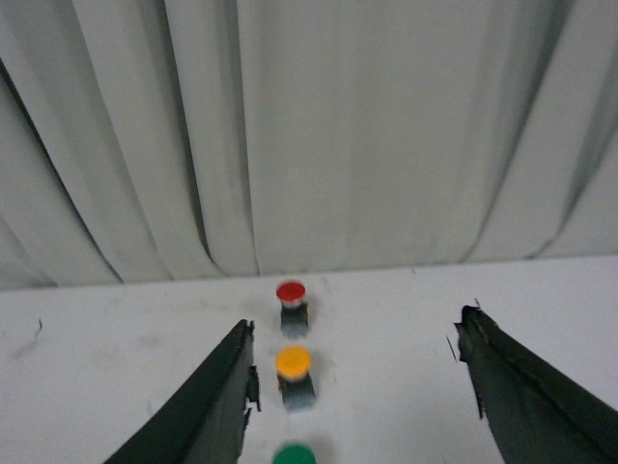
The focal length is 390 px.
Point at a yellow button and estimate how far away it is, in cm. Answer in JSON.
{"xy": [293, 358], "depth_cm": 42.9}
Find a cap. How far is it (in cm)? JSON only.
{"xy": [291, 290], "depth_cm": 54.3}
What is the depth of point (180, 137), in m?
0.456
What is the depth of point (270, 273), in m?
0.595
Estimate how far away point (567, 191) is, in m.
0.526
